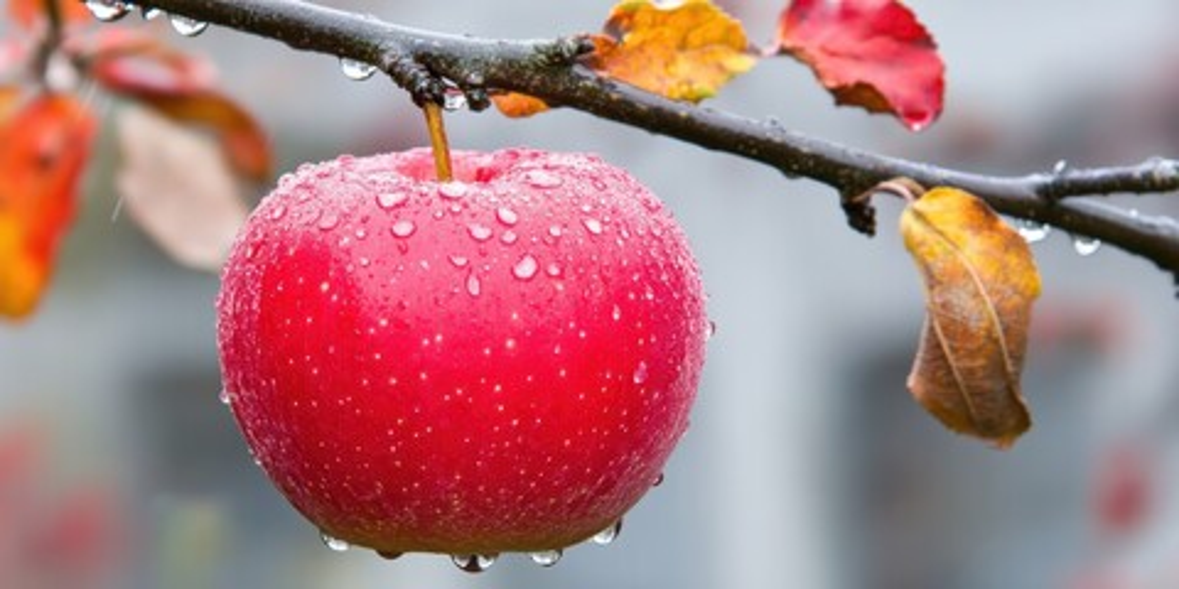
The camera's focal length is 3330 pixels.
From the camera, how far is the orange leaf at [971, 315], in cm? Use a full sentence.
Relative to the camera, the orange leaf at [971, 315] sits at a depth of 51.2 centimetres.

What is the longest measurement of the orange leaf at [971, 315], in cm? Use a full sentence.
Lengthwise, the orange leaf at [971, 315] comes in at around 3.9 centimetres.

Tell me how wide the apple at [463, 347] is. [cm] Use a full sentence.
The physical width of the apple at [463, 347] comes out to 7.2 centimetres.

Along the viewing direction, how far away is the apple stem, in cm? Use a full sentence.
Seen from the camera, the apple stem lies at a depth of 50.3 centimetres.

